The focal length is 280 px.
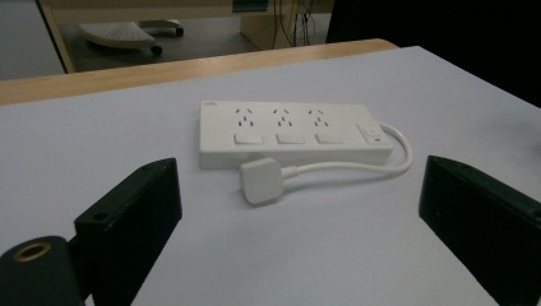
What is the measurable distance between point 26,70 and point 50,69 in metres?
0.082

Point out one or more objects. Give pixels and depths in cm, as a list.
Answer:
- strip [287, 130]: 30.4 cm

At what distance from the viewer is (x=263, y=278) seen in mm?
209

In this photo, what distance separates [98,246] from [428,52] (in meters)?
0.744

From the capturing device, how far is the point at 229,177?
276mm

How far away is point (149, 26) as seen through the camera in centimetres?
194.1

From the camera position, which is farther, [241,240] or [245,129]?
[245,129]

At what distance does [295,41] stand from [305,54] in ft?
4.357

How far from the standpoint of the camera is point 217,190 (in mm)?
262

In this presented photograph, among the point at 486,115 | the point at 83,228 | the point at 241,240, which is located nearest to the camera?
the point at 83,228

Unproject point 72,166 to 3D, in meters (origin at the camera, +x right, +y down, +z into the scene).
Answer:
(-0.186, 0.012, 0.257)

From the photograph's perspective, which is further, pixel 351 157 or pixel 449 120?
pixel 449 120

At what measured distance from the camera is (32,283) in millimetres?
49

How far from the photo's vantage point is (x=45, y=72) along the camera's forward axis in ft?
3.945

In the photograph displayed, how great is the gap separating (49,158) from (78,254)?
0.852 ft

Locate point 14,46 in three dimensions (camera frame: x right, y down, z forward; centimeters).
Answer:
(-101.7, -42.4, 109.4)

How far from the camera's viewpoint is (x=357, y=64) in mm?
524

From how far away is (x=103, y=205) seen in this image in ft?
0.219
